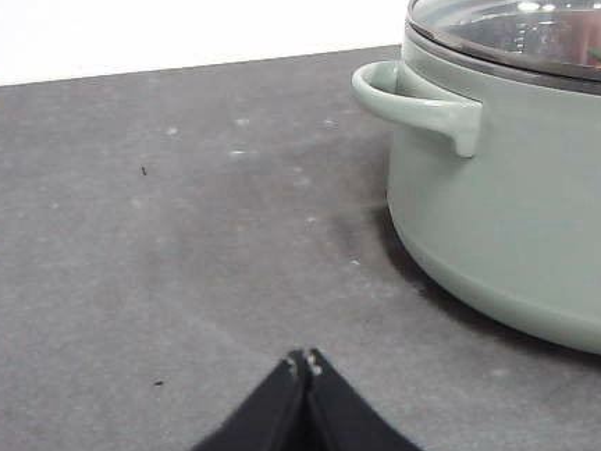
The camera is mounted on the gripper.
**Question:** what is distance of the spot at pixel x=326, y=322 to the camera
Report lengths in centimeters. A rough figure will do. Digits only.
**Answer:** 34

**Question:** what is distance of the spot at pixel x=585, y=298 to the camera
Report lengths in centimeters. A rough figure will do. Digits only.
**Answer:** 27

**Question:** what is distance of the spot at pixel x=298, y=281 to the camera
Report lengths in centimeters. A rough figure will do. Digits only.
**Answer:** 37

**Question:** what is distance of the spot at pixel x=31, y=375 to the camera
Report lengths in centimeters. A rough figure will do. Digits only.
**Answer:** 31

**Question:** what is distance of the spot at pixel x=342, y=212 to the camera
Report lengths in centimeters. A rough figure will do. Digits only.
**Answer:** 44

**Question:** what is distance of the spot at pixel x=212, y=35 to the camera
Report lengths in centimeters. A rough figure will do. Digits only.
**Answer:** 76

